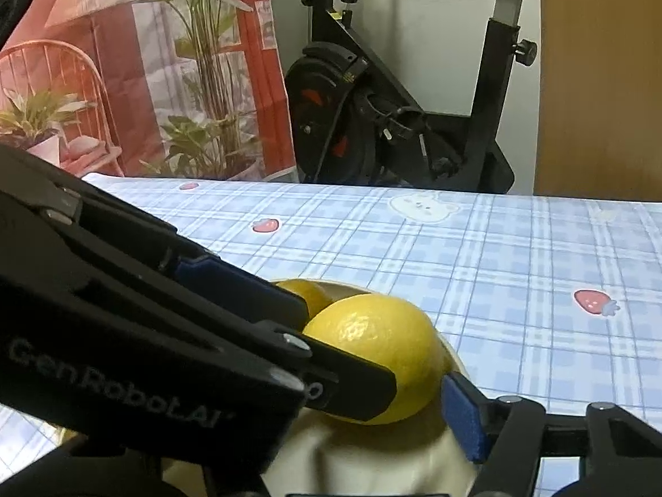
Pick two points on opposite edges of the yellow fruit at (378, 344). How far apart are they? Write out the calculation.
Physical size ≈ 5.4 cm
Edge pixels: (348, 298), (421, 409)
Apparent size = √((421 − 348)² + (409 − 298)²) = 133 px
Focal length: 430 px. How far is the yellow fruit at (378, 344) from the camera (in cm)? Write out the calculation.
Depth = focal length × physical size ÷ apparent size = 430 × 5.4 ÷ 133 = 17.5 cm
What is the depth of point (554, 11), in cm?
37.0
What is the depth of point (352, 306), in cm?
17.5
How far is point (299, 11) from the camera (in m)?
1.32
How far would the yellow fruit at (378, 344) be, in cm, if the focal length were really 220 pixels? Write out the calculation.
Depth = focal length × physical size ÷ apparent size = 220 × 5.4 ÷ 133 = 8.9 cm
